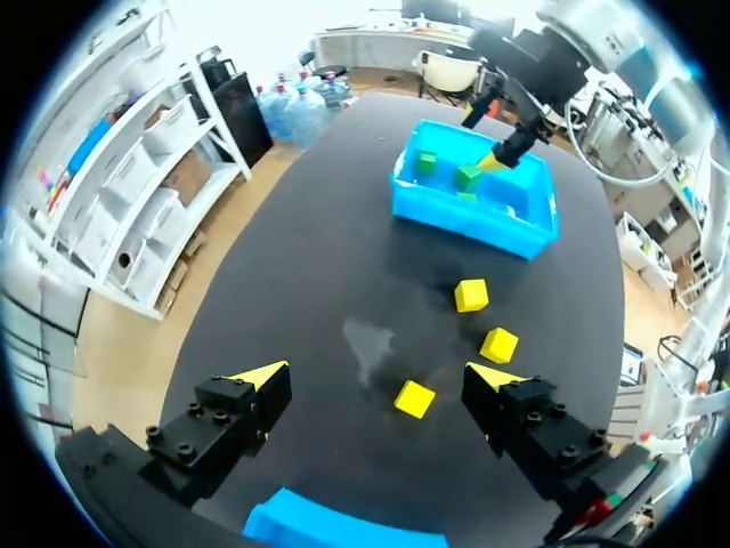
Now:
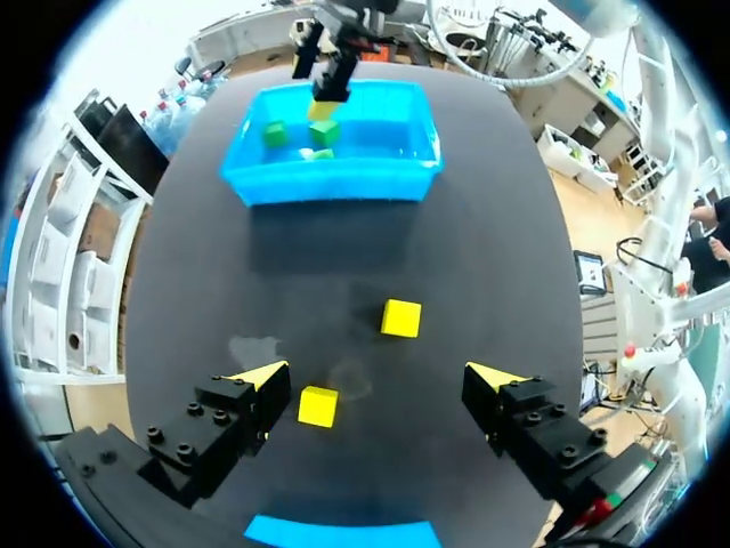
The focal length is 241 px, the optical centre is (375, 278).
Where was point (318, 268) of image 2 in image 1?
[444, 288]
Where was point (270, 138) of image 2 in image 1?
[421, 164]
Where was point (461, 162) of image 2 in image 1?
[561, 237]
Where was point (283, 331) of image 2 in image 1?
[399, 329]
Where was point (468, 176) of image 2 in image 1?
[564, 250]
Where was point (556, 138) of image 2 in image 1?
[630, 228]
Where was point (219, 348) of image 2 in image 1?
[332, 328]
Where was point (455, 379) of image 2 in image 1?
hidden
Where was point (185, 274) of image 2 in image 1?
[312, 249]
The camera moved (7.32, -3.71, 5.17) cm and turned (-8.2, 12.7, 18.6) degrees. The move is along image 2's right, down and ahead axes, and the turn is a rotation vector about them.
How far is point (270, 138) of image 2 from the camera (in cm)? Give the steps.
In image 1: (421, 164)
Lens distortion: too large to triangulate
Depth by eye ≈ 26.3 cm
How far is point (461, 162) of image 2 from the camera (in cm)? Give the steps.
In image 1: (561, 237)
Lens distortion: too large to triangulate
Depth by eye ≈ 30.2 cm
